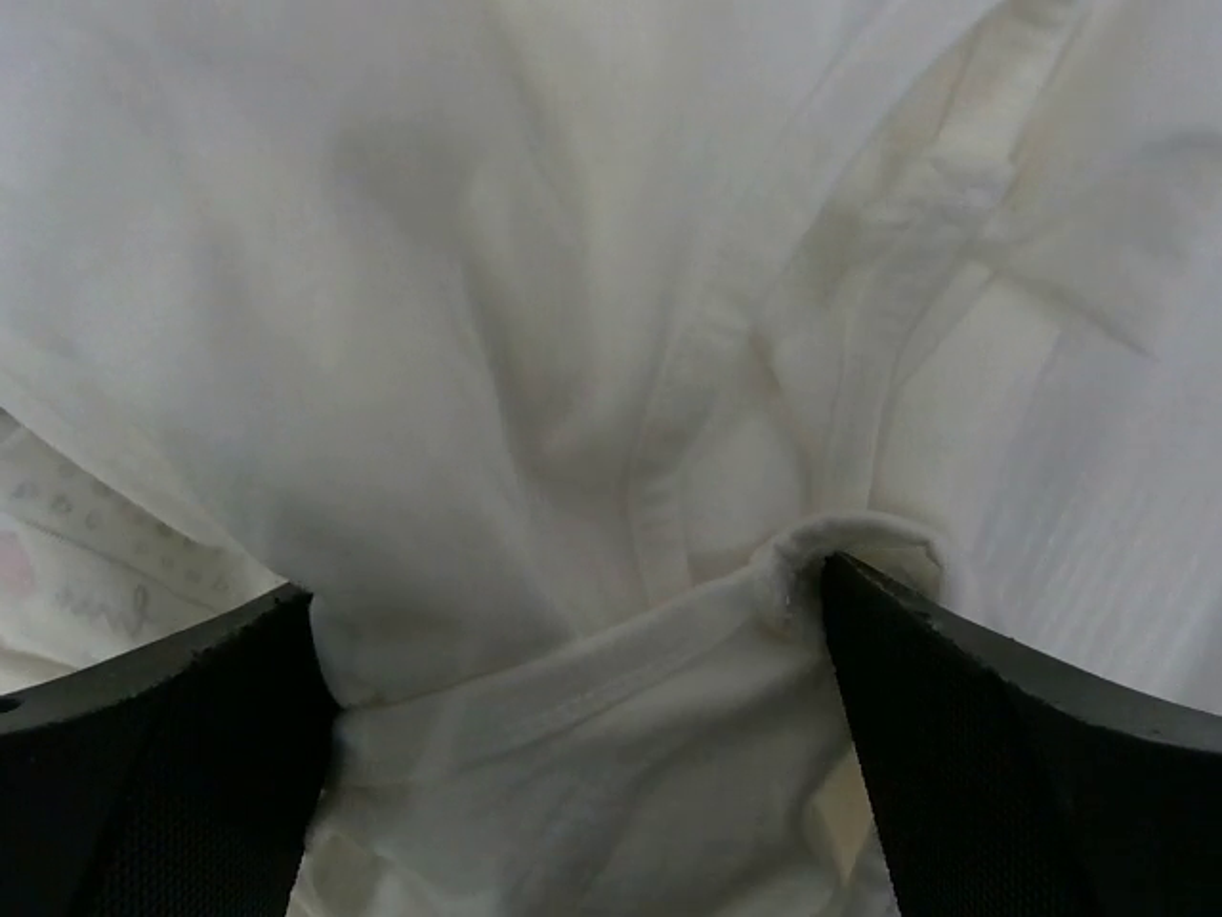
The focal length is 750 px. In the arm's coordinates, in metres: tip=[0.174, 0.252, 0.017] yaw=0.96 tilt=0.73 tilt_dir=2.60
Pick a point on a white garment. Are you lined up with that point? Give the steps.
White garment: at (260, 209)
Where the gripper would land if lowered straight down: (592, 566)
Gap right in the image ~ -0.049 m
Gap up in the image ~ 0.062 m
Image right, in the arm's axes = (cos(yaw), sin(yaw)) = (cos(0.96), sin(0.96)) = (0.574, 0.819)
Image up, in the arm's axes = (-sin(yaw), cos(yaw)) = (-0.819, 0.574)
Move = gap right * image right + gap up * image up = -0.049 * (0.574, 0.819) + 0.062 * (-0.819, 0.574) = (-0.079, -0.005) m
Target = tip + move = (0.174, 0.252) + (-0.079, -0.005) = (0.095, 0.247) m
Length of the move = sqrt((-0.079)**2 + (-0.005)**2) = 0.079 m
Lined up (within 0.02 m)? 0.079 >= 0.02, so no
